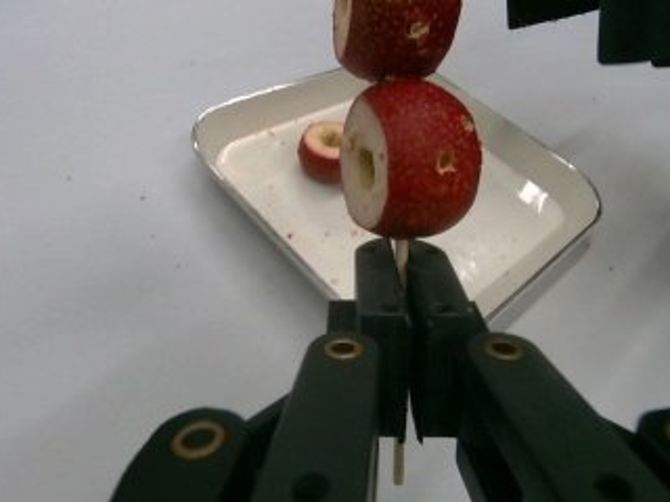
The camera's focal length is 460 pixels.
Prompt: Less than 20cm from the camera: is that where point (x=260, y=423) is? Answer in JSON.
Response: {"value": true}

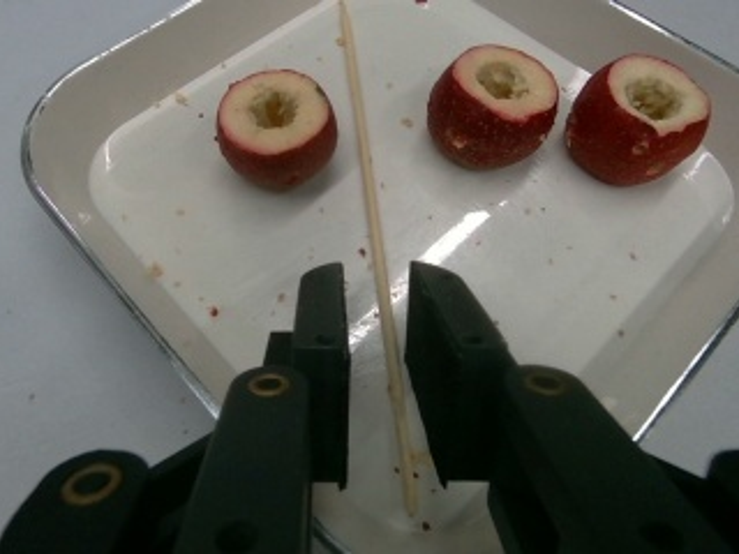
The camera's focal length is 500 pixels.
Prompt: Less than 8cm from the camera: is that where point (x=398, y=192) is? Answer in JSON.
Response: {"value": false}

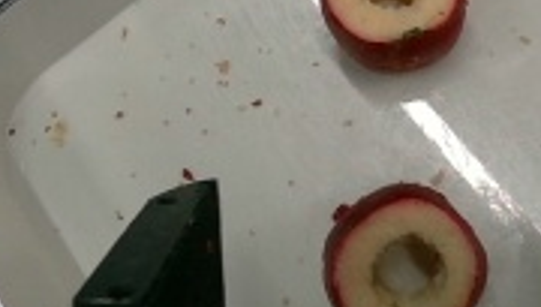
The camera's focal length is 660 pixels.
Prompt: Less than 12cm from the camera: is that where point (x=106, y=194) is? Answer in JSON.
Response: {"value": false}

